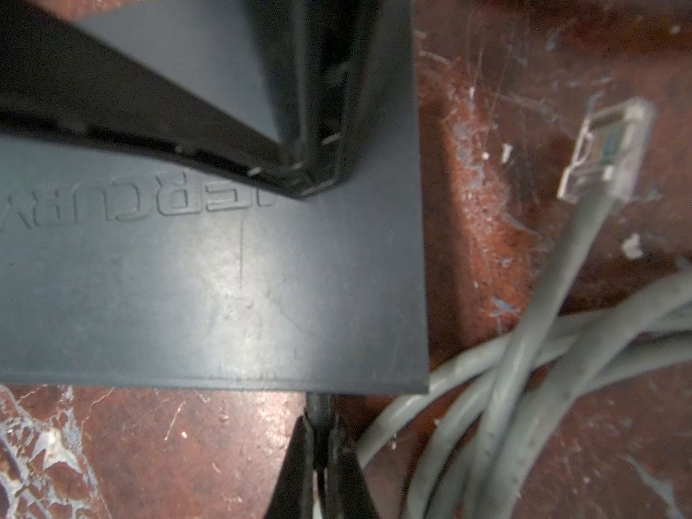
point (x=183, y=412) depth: 11 cm
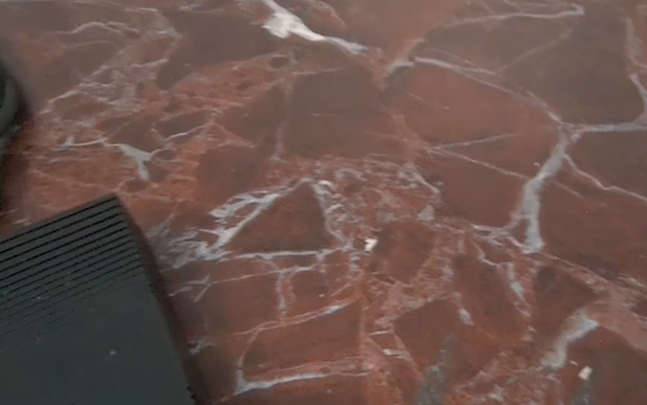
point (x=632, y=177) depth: 23 cm
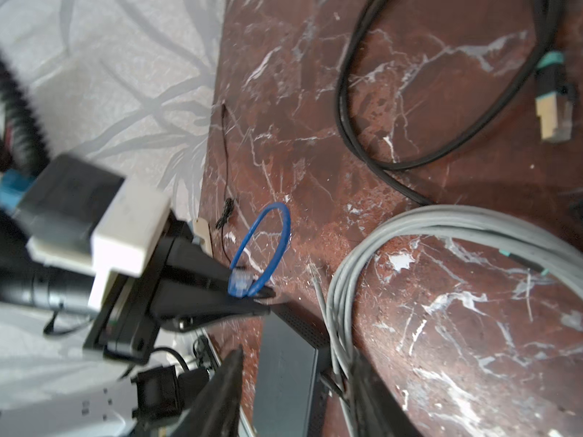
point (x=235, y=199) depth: 47 cm
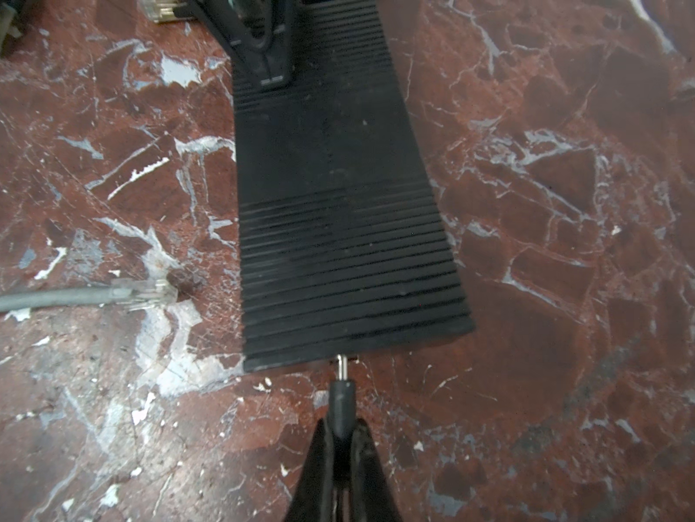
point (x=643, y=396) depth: 16 cm
